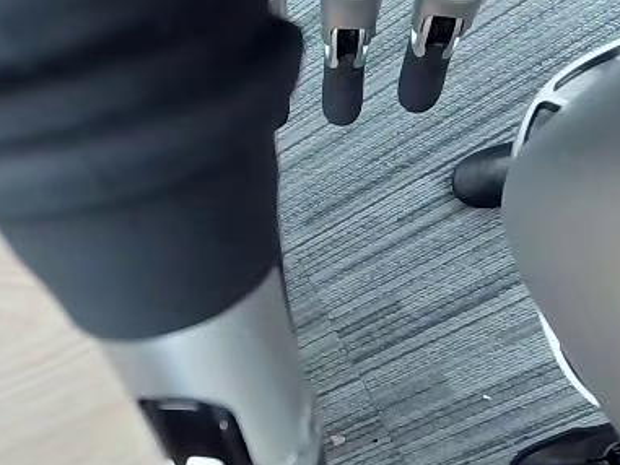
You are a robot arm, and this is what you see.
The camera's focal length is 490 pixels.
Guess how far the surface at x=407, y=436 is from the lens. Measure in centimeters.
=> 59.1 centimeters from the camera.
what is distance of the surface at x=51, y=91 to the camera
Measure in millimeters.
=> Depth: 39 millimeters.
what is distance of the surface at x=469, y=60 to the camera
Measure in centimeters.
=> Roughly 56.5 centimeters from the viewpoint.
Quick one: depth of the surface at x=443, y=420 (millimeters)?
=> The surface at x=443, y=420 sits about 581 millimeters away.
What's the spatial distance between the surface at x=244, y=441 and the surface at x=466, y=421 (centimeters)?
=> About 57.5 centimeters.
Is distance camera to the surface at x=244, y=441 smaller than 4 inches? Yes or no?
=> Yes
